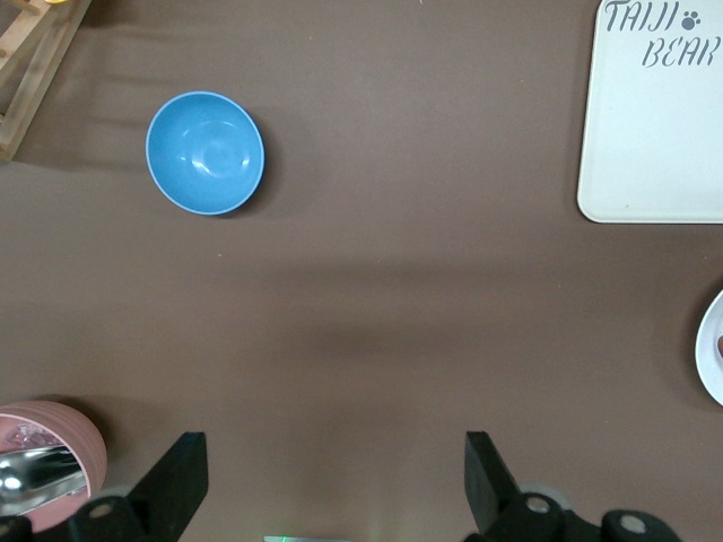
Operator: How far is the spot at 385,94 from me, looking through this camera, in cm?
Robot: Roughly 51.4 cm
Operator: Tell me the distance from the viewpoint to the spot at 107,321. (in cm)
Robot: Roughly 59.1 cm
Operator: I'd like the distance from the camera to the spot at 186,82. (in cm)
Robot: Roughly 51.9 cm
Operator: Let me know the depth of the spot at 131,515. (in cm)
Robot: Roughly 10.2 cm
